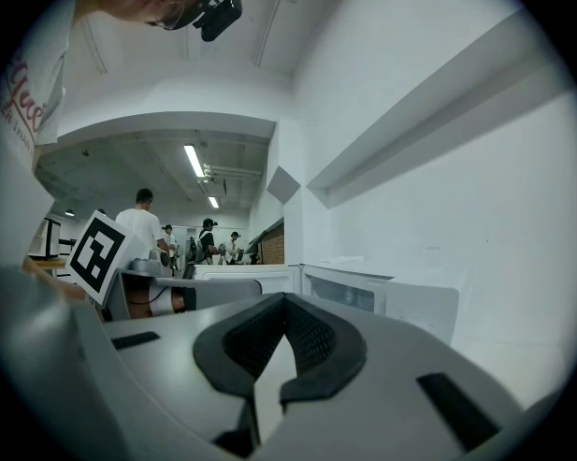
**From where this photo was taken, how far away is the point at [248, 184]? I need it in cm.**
419.8 centimetres

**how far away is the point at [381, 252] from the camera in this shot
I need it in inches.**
21.7 inches

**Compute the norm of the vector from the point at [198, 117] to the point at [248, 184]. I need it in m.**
3.379 metres

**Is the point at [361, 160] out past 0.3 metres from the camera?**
yes

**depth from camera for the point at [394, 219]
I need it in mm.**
495 millimetres

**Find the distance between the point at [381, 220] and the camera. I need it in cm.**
55.6 centimetres

